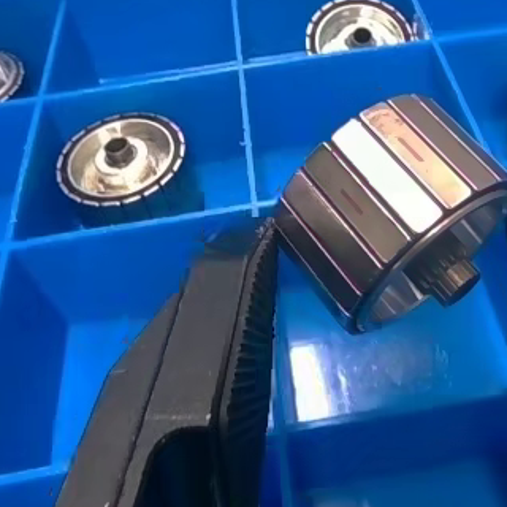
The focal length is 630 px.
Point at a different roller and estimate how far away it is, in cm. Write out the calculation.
Pixel: (388, 209)
Endpoints: (322, 291), (473, 139)
Size in the image = √((473 − 322)² + (291 − 139)²) = 214 px
Real size ≈ 3.3 cm
Depth = focal length × real size / size in the image = 630 × 3.3 / 214 = 9.7 cm
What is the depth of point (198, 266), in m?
0.08
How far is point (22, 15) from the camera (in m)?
0.17
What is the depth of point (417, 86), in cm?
16.3
